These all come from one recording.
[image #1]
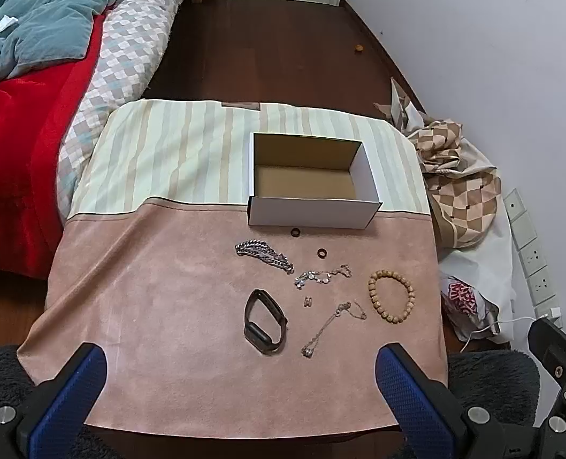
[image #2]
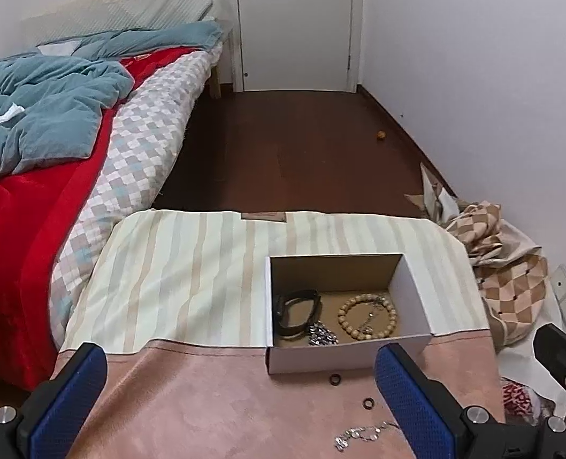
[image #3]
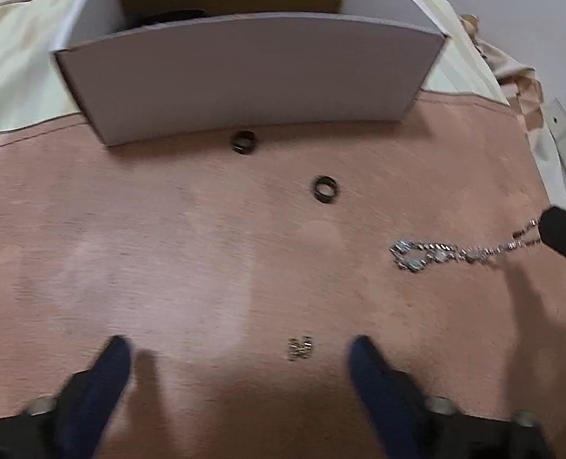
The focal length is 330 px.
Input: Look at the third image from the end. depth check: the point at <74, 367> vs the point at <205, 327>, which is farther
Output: the point at <205, 327>
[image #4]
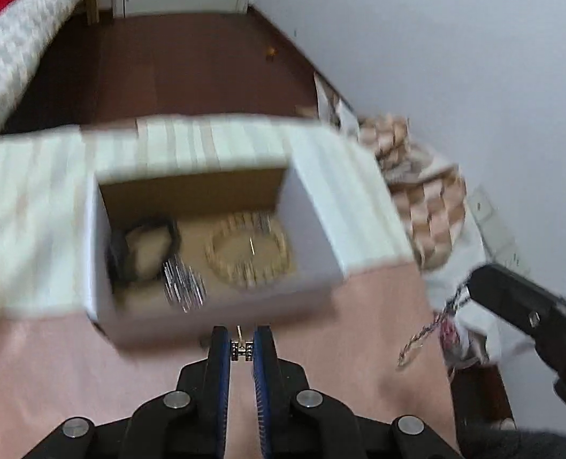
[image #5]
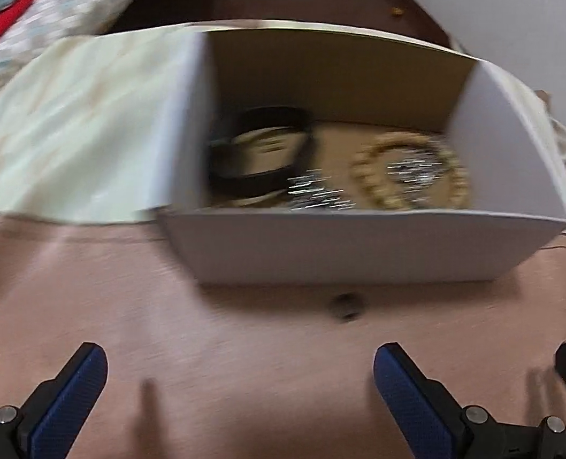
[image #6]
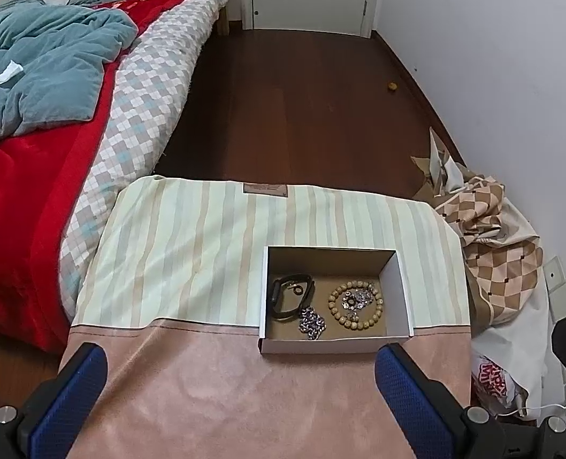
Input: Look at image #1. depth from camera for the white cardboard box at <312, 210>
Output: 44.0 cm
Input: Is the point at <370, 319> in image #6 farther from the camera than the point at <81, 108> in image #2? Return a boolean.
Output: false
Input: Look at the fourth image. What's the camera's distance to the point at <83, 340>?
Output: 21.6 cm
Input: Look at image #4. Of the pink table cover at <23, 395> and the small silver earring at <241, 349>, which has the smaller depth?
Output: the small silver earring
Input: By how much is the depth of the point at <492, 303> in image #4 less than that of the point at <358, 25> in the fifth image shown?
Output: 106.2 cm
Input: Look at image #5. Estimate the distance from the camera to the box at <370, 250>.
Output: 12.2 cm
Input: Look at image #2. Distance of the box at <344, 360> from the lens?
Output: 32.8 cm
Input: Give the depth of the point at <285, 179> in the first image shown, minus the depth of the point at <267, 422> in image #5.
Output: 38.9 cm
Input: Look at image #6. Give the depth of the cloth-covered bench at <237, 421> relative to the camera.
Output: 34.0 cm
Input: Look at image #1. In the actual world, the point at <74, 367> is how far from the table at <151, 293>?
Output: 32.9 cm
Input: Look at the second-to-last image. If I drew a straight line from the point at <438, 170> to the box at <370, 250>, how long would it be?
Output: 11.5 cm
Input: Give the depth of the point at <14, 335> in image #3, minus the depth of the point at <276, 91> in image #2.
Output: -219.4 cm
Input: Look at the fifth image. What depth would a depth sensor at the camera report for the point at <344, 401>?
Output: 13.3 cm
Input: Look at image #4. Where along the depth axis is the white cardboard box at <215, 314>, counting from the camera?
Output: 22.0 cm
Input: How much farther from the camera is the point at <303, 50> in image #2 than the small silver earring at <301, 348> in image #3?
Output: 197.5 cm
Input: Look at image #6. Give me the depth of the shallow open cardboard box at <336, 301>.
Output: 44.2 cm
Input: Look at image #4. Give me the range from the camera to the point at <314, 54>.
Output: 142.0 cm
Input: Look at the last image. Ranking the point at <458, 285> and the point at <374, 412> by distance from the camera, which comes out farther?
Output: the point at <458, 285>
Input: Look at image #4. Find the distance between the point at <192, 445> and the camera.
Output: 6.1 cm
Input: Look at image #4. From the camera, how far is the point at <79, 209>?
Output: 27.7 cm
